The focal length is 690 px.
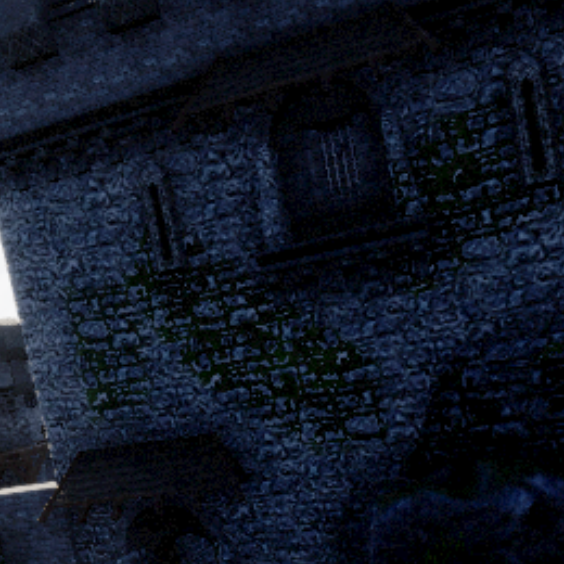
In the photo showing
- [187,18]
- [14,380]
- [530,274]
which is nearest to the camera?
[530,274]

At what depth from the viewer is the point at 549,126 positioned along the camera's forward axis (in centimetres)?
1496

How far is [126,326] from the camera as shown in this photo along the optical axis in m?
19.2

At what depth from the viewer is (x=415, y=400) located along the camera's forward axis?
16.0 metres

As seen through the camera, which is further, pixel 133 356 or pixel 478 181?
pixel 133 356

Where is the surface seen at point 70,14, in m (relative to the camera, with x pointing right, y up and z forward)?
(-5.02, 6.33, 19.28)

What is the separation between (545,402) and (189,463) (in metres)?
9.11

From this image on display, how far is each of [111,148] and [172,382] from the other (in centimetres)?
616

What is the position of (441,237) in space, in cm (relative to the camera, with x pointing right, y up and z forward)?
(370, 93, 1592)

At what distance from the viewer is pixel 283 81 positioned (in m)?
16.2

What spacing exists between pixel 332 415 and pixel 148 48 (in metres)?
9.89

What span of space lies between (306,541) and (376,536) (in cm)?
350

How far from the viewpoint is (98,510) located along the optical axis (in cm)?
1951

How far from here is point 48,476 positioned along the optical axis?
1529 inches

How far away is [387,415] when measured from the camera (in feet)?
53.5

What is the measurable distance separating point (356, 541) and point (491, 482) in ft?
14.8

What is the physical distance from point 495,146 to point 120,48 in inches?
373

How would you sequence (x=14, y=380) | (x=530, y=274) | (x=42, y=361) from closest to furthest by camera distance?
(x=530, y=274) → (x=42, y=361) → (x=14, y=380)

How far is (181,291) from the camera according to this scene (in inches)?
729

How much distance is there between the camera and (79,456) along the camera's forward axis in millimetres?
19603

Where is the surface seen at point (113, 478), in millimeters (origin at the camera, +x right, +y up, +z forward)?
(-4451, -5368, 18704)

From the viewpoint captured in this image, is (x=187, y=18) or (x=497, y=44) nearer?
(x=497, y=44)

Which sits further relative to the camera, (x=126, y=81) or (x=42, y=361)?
(x=42, y=361)
